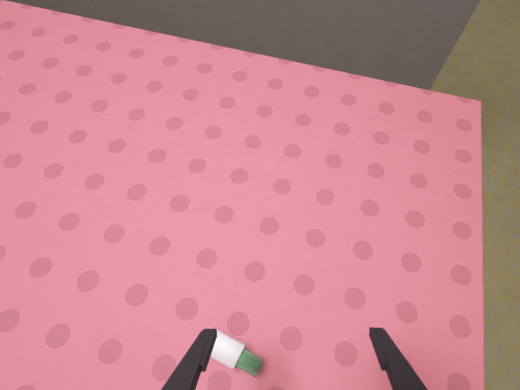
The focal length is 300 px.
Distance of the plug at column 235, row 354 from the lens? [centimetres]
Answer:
19.5 centimetres
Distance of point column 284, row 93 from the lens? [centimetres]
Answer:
32.0 centimetres
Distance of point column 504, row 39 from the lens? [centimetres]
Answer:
162.9 centimetres
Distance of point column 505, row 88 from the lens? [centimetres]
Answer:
145.5 centimetres
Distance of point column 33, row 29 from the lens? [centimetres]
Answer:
38.2 centimetres
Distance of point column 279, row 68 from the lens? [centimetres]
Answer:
33.8 centimetres
